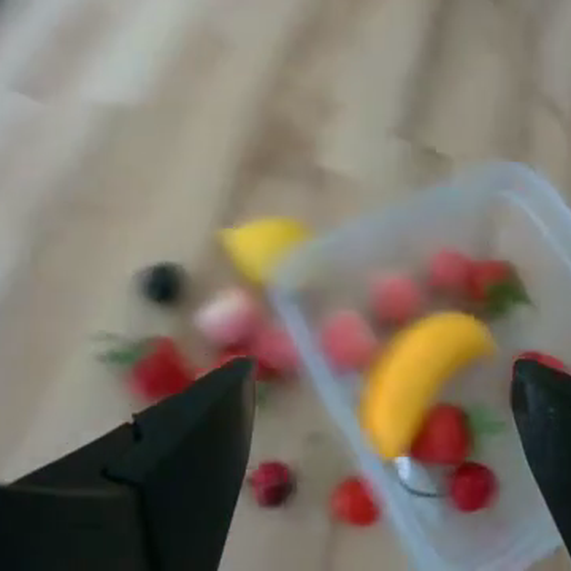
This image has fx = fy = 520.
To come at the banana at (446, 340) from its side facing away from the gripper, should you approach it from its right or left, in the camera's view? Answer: right
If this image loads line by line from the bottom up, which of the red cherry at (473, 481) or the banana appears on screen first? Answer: the red cherry
